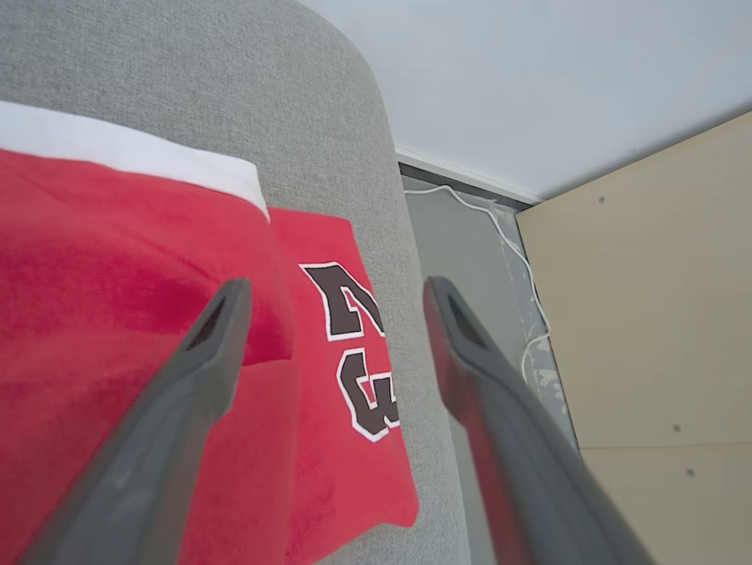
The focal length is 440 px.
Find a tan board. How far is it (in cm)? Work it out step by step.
Pixel: (724, 259)
Opposite edges: (719, 127), (738, 441)
Size in the image = √((738 − 719)² + (441 − 127)²) = 315 px
Real size ≈ 49.0 cm
Depth = focal length × real size / size in the image = 440 × 49.0 / 315 = 68.4 cm
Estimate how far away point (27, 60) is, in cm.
18.4
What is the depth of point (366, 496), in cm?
19.2
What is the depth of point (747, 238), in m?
0.650
